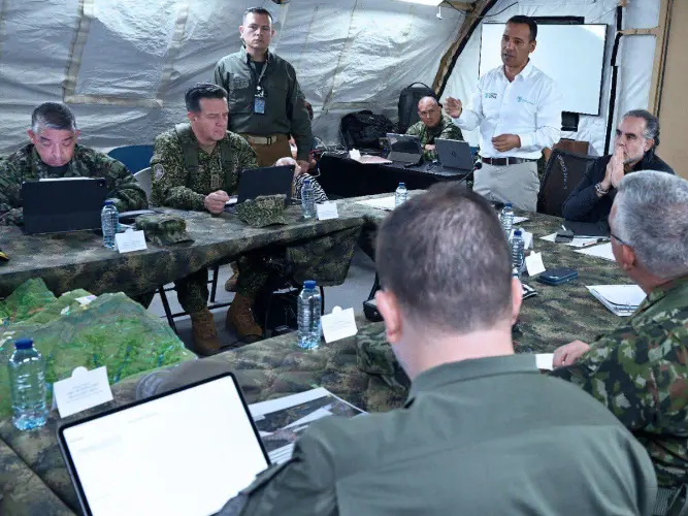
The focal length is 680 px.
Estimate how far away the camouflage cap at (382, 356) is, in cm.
164.8
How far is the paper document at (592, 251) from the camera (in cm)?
295.9
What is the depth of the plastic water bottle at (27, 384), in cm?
145.6
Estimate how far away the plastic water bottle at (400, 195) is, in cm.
374.6
